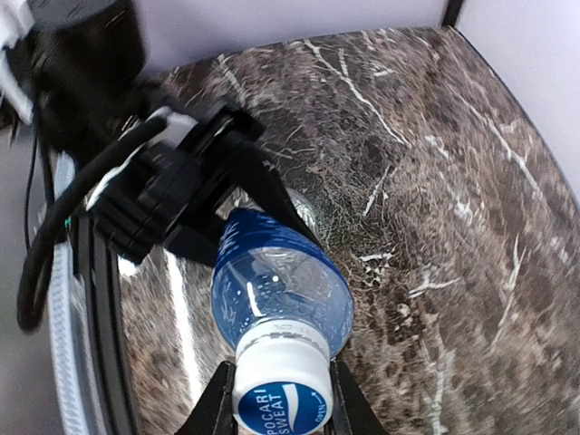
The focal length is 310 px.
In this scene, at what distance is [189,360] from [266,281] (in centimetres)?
25.7

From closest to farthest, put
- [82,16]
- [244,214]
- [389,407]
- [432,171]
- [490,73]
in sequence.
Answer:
[82,16] → [244,214] → [389,407] → [432,171] → [490,73]

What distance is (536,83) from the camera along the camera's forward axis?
398mm

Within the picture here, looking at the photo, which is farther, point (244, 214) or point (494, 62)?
point (494, 62)

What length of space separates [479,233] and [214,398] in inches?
15.61

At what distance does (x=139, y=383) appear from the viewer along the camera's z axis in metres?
0.305

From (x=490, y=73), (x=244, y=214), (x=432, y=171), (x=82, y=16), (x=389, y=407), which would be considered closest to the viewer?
(x=82, y=16)

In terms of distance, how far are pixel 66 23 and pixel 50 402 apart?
0.446 metres

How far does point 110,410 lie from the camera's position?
29.0 cm

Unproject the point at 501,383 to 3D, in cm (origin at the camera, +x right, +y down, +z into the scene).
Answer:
(26.9, 20.2, 27.6)

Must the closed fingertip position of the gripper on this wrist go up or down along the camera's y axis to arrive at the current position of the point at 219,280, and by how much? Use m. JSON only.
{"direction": "up", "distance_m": 0.026}

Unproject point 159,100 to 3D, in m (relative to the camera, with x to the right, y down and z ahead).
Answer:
(-0.075, -0.072, 0.171)

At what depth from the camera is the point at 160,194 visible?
8.7 centimetres

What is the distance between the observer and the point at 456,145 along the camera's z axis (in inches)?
15.93

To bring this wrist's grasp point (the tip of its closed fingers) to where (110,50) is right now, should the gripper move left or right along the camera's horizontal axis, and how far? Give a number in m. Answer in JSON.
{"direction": "left", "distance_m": 0.086}

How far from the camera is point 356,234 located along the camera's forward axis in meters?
0.362

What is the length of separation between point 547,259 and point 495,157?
0.175 metres

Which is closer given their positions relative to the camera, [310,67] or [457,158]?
[457,158]

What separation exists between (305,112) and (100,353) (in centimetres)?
43.6

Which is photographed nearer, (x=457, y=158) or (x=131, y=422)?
(x=131, y=422)

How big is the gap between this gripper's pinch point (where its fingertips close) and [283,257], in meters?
0.049

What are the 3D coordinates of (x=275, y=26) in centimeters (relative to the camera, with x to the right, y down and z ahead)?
(-1.2, -37.2, 52.6)

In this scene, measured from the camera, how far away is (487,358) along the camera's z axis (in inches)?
11.46

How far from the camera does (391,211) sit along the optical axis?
371mm

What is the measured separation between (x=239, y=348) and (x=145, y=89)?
16.1 centimetres

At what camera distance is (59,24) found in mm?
94

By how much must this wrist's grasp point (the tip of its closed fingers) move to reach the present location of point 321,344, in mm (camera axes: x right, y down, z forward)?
(12, -11, 0)
